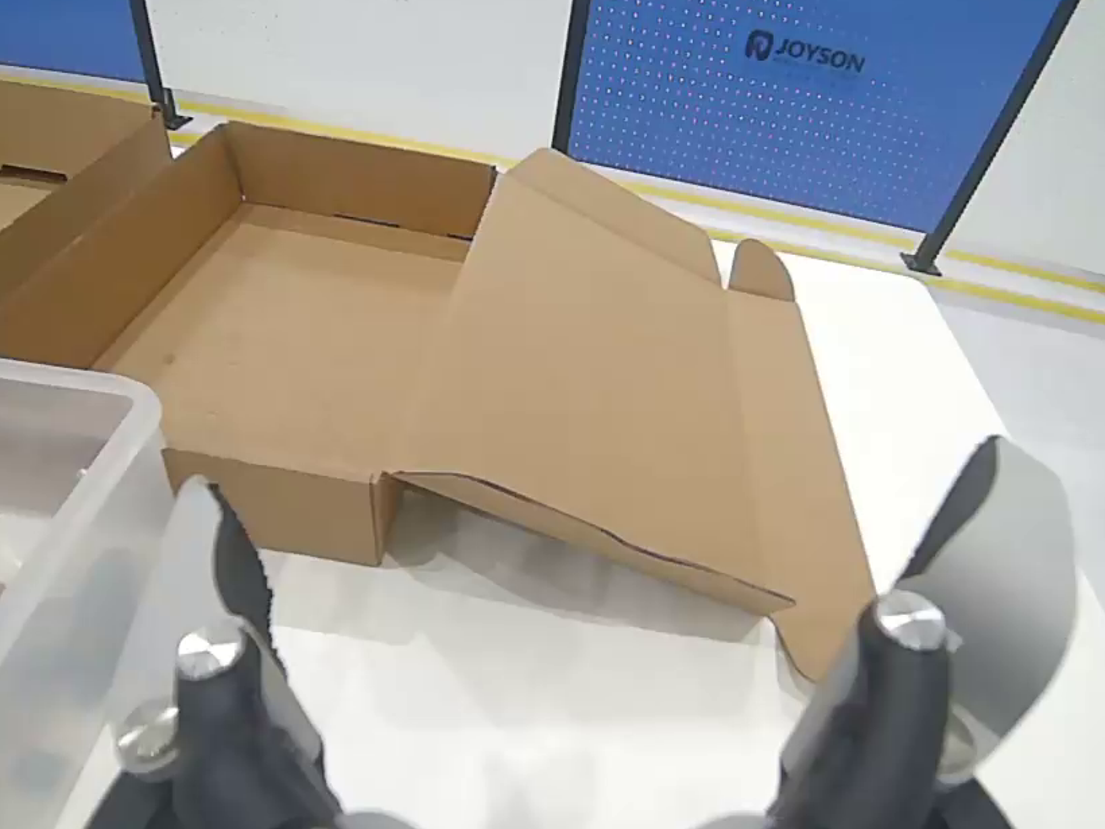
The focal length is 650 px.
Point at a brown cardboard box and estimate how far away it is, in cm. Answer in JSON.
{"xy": [572, 374], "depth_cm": 35.8}
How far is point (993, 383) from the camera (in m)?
1.934
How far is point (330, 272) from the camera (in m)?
0.472
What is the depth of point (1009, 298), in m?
2.342
